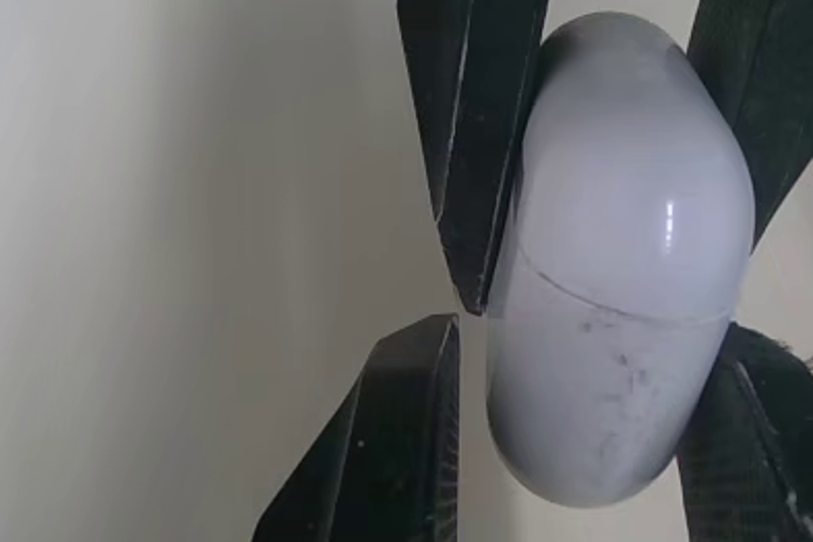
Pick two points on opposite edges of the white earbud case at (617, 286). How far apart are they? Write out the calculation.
Real size ≈ 4.8 cm
Edges: (571, 505), (670, 37)
Apparent size = √((670 - 571)² + (505 - 37)²) = 478 px
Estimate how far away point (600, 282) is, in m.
0.065
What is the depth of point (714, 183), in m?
0.067
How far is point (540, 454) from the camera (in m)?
0.076
